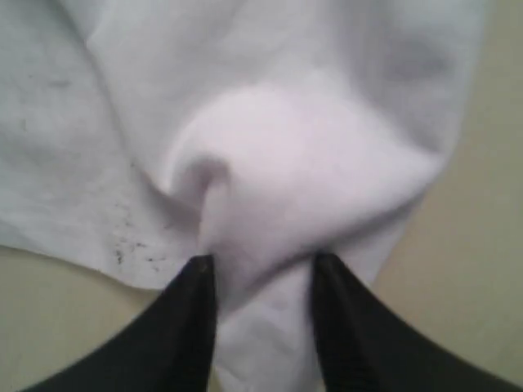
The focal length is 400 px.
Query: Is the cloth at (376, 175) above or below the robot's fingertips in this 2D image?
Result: Above
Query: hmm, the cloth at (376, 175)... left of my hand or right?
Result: Right
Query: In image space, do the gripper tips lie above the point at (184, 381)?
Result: Yes
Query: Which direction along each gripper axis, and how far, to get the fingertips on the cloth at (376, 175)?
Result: Right 1.2 inches; up 1.3 inches; forward 0.2 inches
